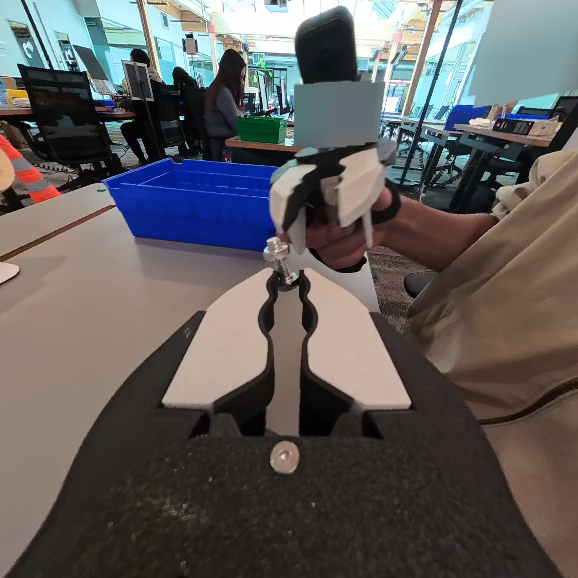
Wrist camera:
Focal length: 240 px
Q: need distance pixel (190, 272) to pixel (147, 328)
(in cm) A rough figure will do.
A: 12 cm.
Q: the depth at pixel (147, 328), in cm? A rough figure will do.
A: 29 cm.
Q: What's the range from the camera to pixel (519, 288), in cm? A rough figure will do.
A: 26 cm.
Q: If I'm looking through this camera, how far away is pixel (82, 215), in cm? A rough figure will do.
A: 53 cm.
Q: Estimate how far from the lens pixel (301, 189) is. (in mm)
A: 167 mm.
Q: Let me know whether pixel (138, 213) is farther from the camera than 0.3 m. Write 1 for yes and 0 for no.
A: 1
